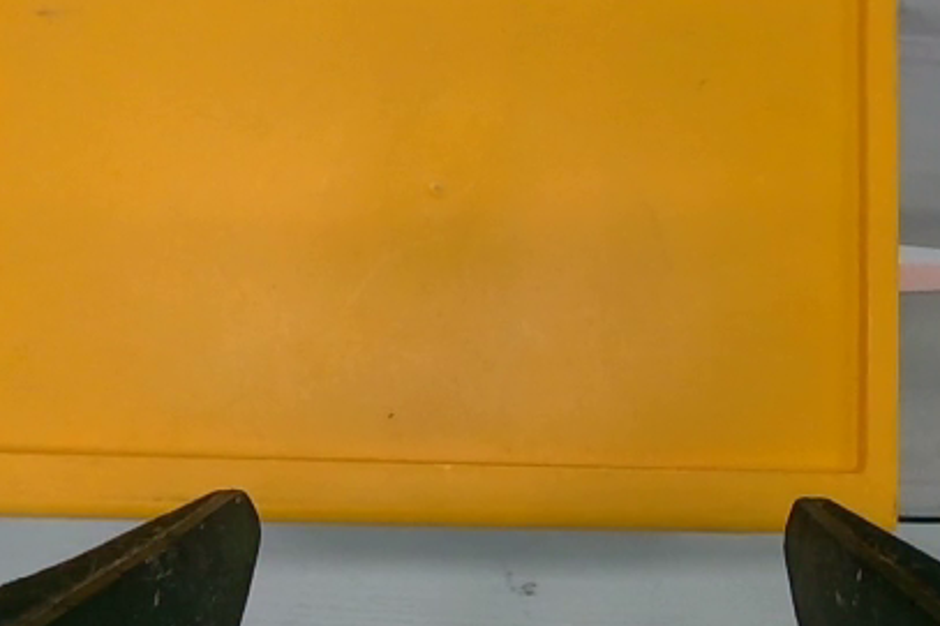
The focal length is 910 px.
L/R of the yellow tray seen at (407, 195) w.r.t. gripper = Left
